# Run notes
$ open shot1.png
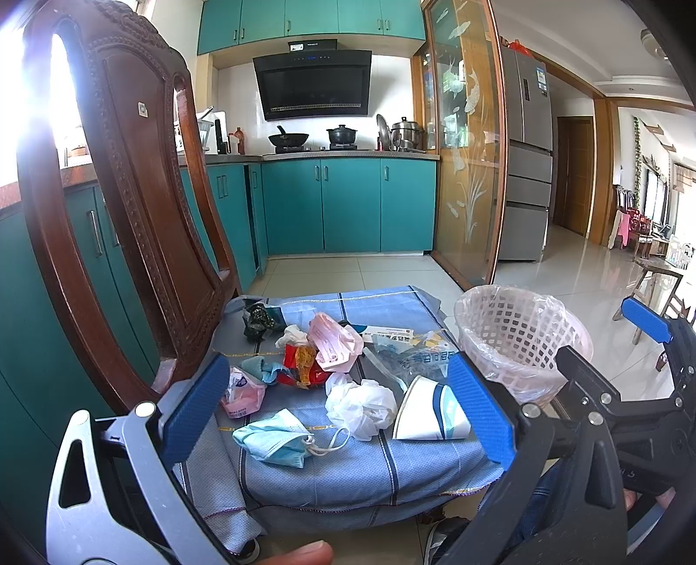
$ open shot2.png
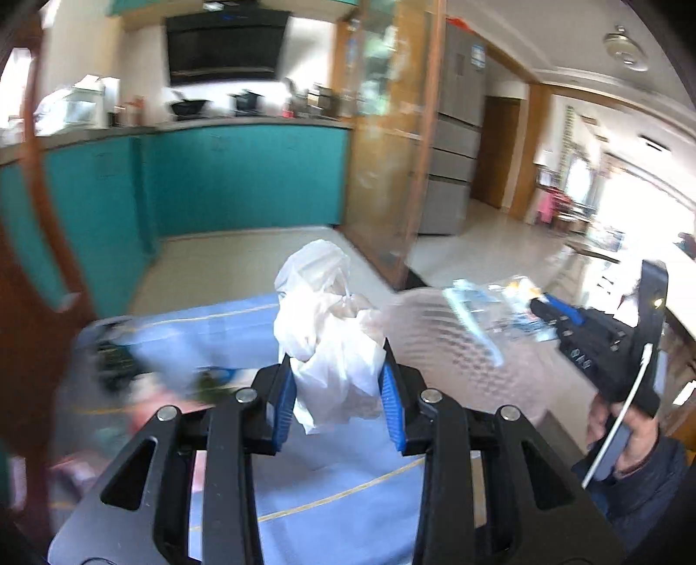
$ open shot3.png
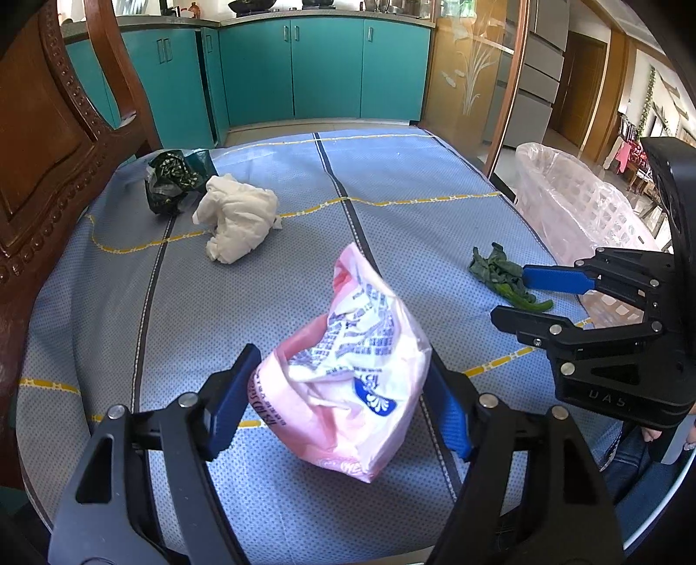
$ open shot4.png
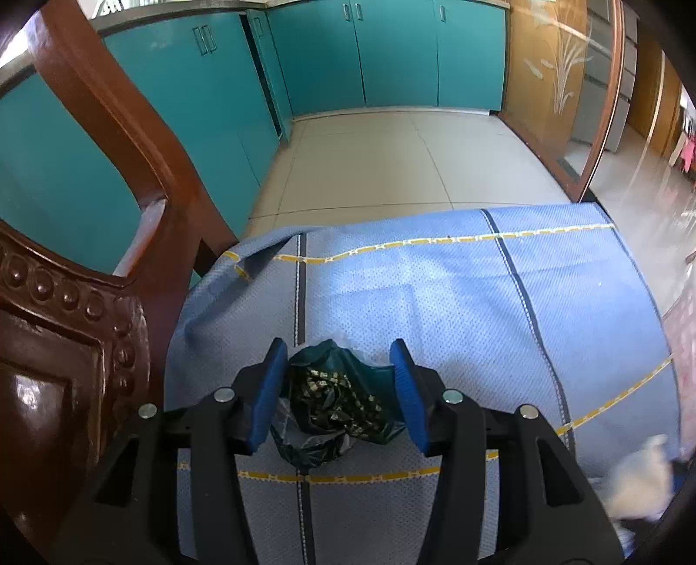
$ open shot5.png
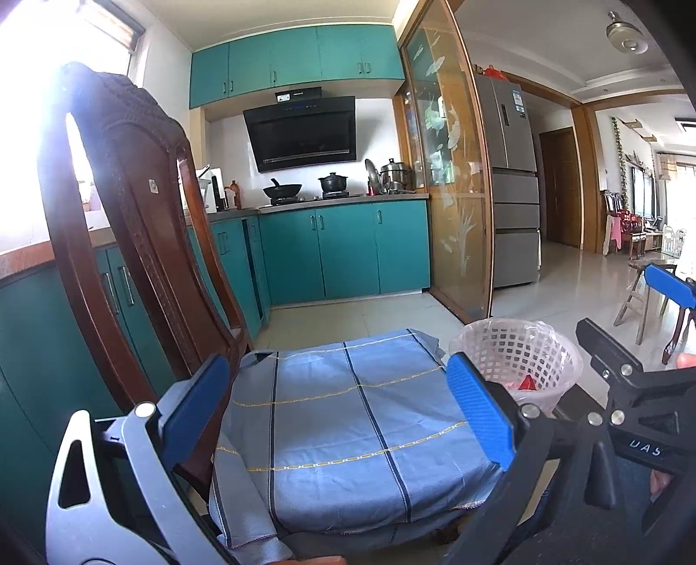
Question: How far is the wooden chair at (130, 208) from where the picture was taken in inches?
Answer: 10.2 inches.

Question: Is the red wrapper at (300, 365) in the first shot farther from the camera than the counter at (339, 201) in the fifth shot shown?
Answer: Nope.

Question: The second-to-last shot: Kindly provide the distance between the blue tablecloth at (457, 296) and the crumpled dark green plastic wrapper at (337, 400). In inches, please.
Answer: 4.4 inches.

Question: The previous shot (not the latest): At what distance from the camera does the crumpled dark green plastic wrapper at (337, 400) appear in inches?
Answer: 4.2 inches.

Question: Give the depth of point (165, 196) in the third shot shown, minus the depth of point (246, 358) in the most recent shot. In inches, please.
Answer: -13.3 inches.

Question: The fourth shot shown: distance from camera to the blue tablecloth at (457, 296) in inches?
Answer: 6.7 inches.

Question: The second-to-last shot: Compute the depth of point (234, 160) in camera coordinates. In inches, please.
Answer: 29.5 inches.

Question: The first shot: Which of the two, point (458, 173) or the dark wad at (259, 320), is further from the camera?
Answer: Point (458, 173).

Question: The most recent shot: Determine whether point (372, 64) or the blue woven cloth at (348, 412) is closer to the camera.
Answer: The blue woven cloth at (348, 412).

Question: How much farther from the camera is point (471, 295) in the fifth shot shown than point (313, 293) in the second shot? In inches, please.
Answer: 51.8 inches.

